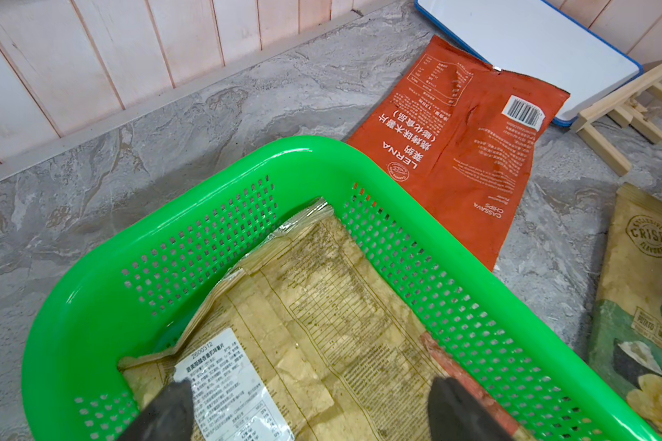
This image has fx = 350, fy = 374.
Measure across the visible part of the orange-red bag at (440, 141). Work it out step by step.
Actual size ≈ 18.8 cm
Opposite edges: (374, 112), (527, 179)
Size in pixels = √((527 − 374)² + (179 − 112)²) = 167 px
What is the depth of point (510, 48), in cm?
51.3
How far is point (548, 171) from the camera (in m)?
0.42
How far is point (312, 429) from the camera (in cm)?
24.6
